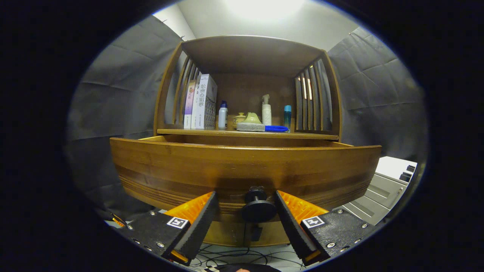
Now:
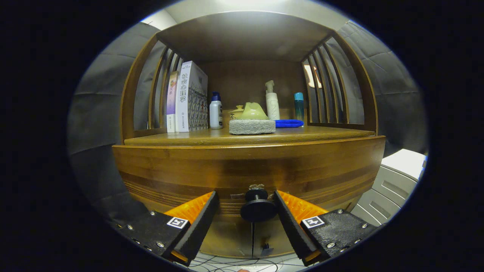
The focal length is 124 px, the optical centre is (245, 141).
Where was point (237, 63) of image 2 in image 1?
[242, 77]
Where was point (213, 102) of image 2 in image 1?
[221, 108]
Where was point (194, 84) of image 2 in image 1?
[209, 93]
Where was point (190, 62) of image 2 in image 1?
[207, 75]
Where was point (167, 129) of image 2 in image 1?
[184, 125]
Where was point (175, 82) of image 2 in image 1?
[193, 89]
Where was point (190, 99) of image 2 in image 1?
[206, 104]
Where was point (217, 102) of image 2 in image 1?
[225, 109]
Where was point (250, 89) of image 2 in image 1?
[251, 100]
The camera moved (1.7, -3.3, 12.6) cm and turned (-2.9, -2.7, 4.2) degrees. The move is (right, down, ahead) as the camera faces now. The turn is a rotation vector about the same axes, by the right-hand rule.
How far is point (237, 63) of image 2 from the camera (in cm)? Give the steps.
Same point in image 1: (242, 77)
Lens distortion: too large to triangulate
Depth ≈ 46.1 cm
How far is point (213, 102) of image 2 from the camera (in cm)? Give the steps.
Same point in image 1: (221, 108)
Lens distortion: too large to triangulate
Depth ≈ 37.0 cm
